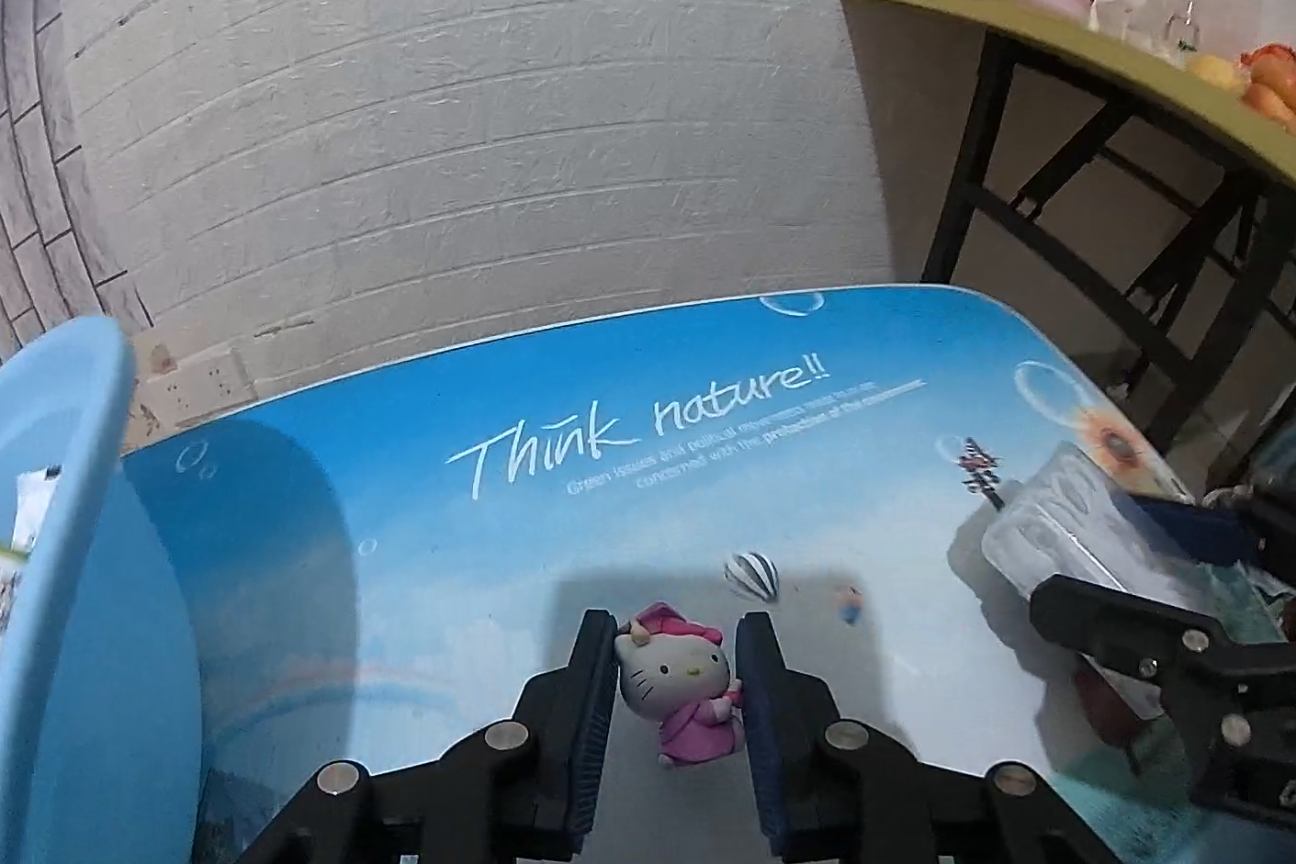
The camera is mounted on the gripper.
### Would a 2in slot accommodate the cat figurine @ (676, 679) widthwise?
yes

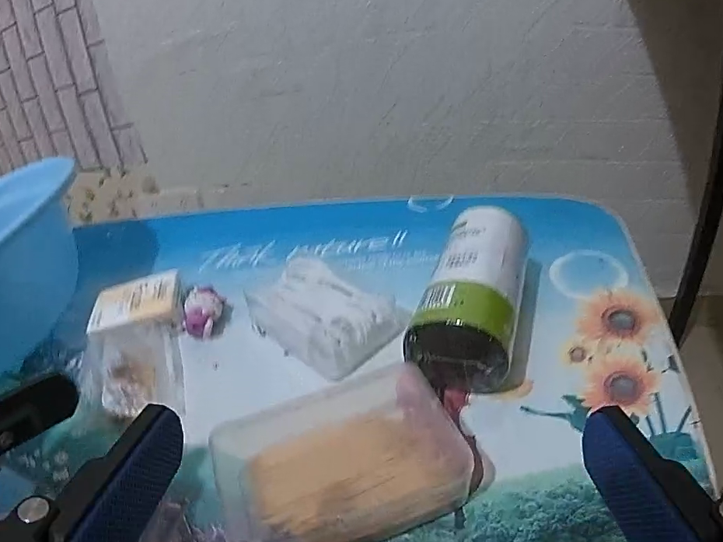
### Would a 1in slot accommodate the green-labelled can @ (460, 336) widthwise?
no

